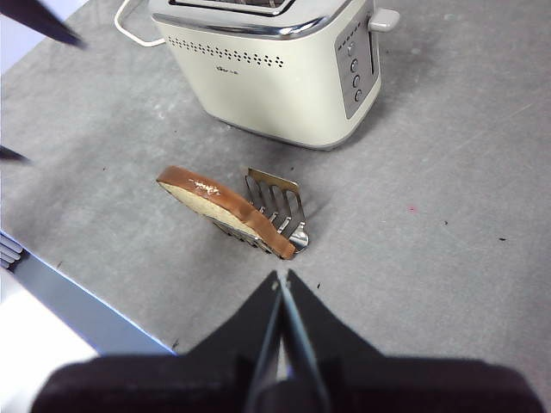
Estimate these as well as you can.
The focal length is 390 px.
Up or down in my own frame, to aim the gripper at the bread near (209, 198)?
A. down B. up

A. down

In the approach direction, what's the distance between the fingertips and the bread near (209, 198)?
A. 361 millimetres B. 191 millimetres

B. 191 millimetres

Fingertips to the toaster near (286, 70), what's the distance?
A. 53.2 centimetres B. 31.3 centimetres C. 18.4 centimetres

B. 31.3 centimetres

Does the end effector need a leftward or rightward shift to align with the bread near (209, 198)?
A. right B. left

B. left

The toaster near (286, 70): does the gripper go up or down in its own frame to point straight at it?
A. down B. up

B. up

